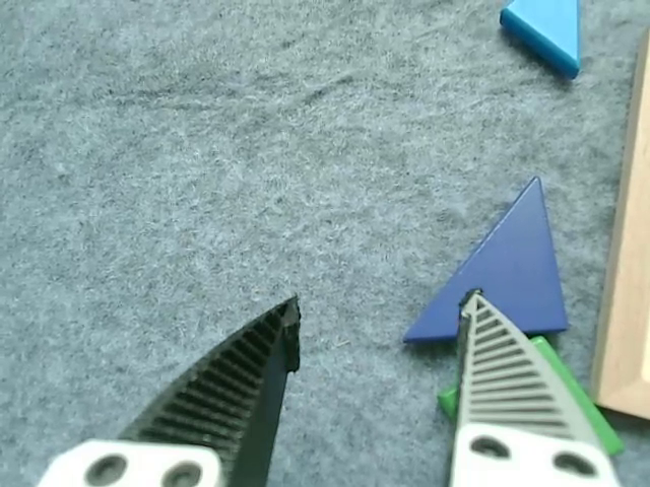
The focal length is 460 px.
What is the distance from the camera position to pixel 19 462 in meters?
0.167

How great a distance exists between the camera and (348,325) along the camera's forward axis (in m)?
0.153

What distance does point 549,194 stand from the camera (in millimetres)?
148

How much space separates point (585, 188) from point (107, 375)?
0.578ft

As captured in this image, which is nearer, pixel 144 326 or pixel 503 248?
pixel 503 248

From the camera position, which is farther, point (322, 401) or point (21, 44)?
point (21, 44)

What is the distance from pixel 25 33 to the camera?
21.4cm

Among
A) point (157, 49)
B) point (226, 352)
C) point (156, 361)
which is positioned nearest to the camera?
point (226, 352)

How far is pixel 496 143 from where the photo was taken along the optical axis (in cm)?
15.6

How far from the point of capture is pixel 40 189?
196 millimetres

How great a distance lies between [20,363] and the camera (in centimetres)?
17.7

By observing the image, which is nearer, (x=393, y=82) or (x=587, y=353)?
(x=587, y=353)

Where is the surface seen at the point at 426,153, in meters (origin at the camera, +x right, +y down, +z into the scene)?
(0.035, -0.031, 0.160)

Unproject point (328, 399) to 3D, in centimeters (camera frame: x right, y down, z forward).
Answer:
(0.1, 5.0, 14.8)

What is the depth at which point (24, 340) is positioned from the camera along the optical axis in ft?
0.590

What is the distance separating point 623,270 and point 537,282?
23 mm

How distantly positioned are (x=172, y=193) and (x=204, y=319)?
0.052m

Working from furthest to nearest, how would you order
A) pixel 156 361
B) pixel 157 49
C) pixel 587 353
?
pixel 157 49
pixel 156 361
pixel 587 353

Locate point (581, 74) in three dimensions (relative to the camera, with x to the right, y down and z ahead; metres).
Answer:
(0.086, -0.057, 0.155)

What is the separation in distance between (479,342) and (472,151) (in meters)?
0.079

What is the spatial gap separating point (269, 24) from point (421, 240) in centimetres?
10.7

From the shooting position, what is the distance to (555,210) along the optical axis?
0.146 m

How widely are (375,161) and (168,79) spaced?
9.5 centimetres
